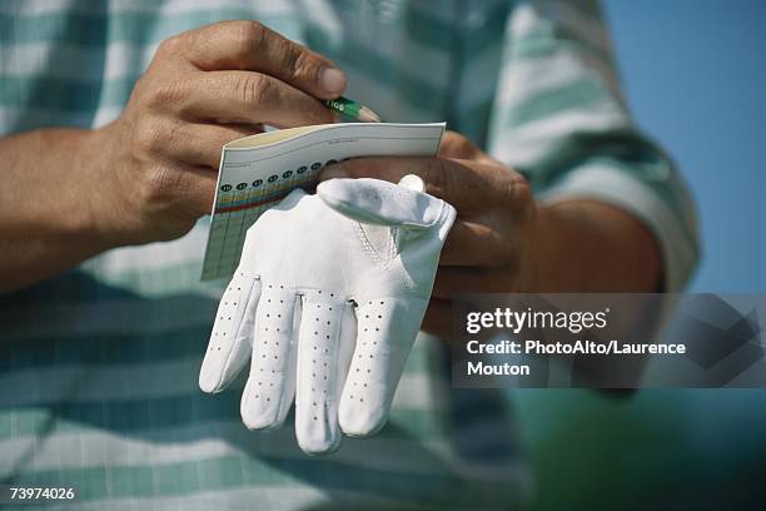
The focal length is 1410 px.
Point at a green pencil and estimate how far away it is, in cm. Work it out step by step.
Position in the image: (353, 109)
Edges: (327, 100), (379, 119)
Size in the image = √((379 - 327)² + (119 - 100)²) = 55 px
Physical size ≈ 2.9 cm
Depth = focal length × physical size / size in the image = 1410 × 2.9 / 55 = 74.3 cm
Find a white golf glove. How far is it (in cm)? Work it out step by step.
Position in the image: (329, 306)
Edges: (259, 428), (409, 175)
Size in the image = √((409 - 259)² + (428 - 175)²) = 294 px
Physical size ≈ 14.2 cm
Depth = focal length × physical size / size in the image = 1410 × 14.2 / 294 = 68.1 cm
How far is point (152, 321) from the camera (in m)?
0.853
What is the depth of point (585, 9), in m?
0.968
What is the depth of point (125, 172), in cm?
75.2
